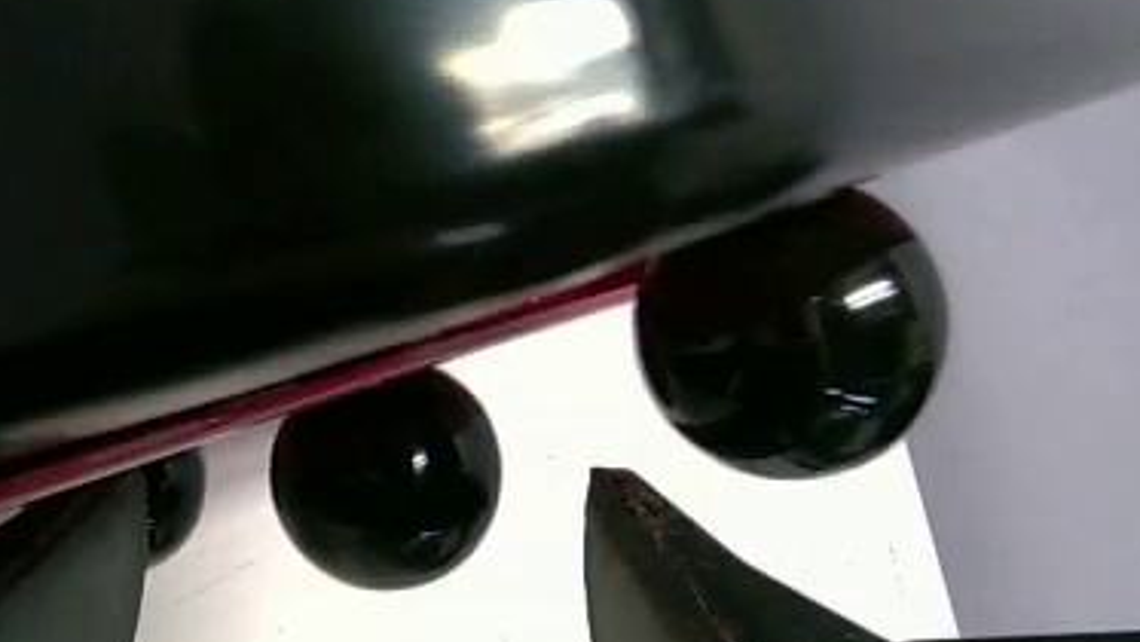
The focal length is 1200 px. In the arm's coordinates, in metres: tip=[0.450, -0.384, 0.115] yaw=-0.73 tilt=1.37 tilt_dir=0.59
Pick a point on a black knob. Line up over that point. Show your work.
Black knob: pixel (786, 331)
Going straight down, the gripper lands at: (358, 492)
Gap right in the image ≈ -0.005 m (as if seen from straight overhead; perspective puts the point's pixel right of the landing spot)
Gap up in the image ≈ 0.005 m
Image right, in the arm's axes = (cos(yaw), sin(yaw)) = (cos(-0.73), sin(-0.73)) = (0.745, -0.667)
Image up, in the arm's axes = (-sin(yaw), cos(yaw)) = (0.667, 0.745)
Move = gap right * image right + gap up * image up = -0.005 * (0.745, -0.667) + 0.005 * (0.667, 0.745) = (0.000, 0.007) m
Goal = tip + move = (0.450, -0.384) + (0.000, 0.007) = (0.450, -0.377) m
Length of the move = sqrt(0.000^2 + 0.007^2) = 0.007 m
Lined up already (within 0.02 m)? 0.007 < 0.02, so yes
